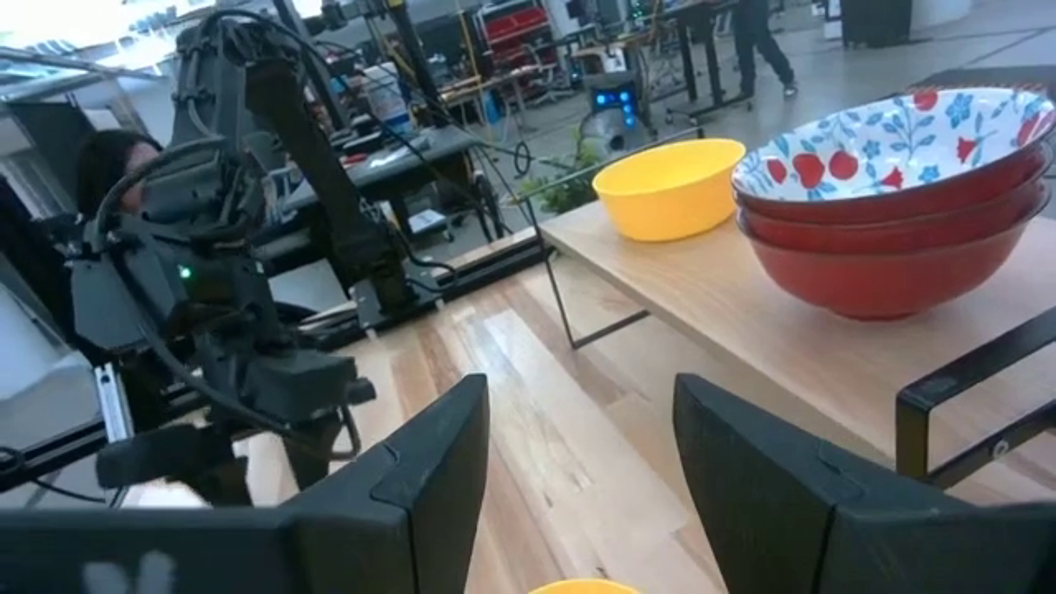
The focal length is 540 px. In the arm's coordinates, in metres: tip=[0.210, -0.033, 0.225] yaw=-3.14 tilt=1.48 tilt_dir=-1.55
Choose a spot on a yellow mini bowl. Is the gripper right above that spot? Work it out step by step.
Yellow mini bowl: pixel (669, 192)
Spot straight below the gripper: below the image
Offset right in the image ≈ 0.077 m
Offset up in the image ≈ 0.287 m
Image right, in the arm's axes = (cos(yaw), sin(yaw)) = (cos(-3.14), sin(-3.14)) = (-1.000, -0.002)
Image up, in the arm's axes = (-sin(yaw), cos(yaw)) = (0.002, -1.000)
Move = offset right × image right + offset up × image up = 0.077 × (-1.000, -0.002) + 0.287 × (0.002, -1.000) = (-0.076, -0.287) m
Goal = tip + move = (0.210, -0.033) + (-0.076, -0.287) = (0.134, -0.320) m
Length of the move = √((-0.076)² + (-0.287)²) = 0.297 m
Lined up (within 0.02 m)? 0.297 ≥ 0.02, so no
